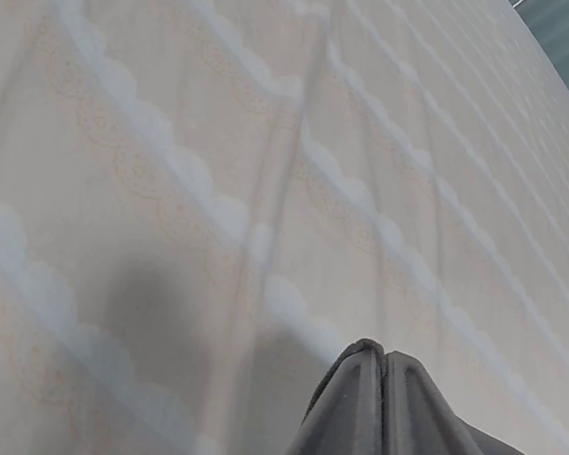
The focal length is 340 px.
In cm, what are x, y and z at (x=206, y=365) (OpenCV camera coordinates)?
(-3.2, 5.4, 13.5)

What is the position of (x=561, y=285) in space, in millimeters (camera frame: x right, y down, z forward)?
(303, 76, 303)

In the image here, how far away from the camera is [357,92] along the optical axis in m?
0.232

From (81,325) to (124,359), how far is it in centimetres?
1.9

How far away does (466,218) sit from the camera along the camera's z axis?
9.79 inches

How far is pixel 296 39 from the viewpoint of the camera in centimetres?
21.9

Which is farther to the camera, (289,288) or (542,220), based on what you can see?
(542,220)

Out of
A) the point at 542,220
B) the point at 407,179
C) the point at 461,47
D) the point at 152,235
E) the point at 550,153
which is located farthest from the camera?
the point at 550,153

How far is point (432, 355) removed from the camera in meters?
0.189

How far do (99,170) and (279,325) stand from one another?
101 mm

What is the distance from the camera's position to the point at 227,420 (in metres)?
0.130

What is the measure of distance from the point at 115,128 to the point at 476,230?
257 millimetres

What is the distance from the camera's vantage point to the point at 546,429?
0.218 meters

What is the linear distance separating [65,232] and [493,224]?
0.303 m

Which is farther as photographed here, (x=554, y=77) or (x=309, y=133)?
(x=554, y=77)

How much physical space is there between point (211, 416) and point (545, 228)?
38.9 centimetres

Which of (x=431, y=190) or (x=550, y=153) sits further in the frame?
(x=550, y=153)

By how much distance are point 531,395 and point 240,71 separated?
32.5cm

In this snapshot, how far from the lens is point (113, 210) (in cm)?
13.8

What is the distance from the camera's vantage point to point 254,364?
0.473 ft

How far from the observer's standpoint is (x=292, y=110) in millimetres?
195

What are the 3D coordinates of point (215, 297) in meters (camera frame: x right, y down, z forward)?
(-0.029, 0.029, 0.146)

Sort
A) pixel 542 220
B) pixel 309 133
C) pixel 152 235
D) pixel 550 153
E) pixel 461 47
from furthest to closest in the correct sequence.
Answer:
pixel 550 153 → pixel 461 47 → pixel 542 220 → pixel 309 133 → pixel 152 235
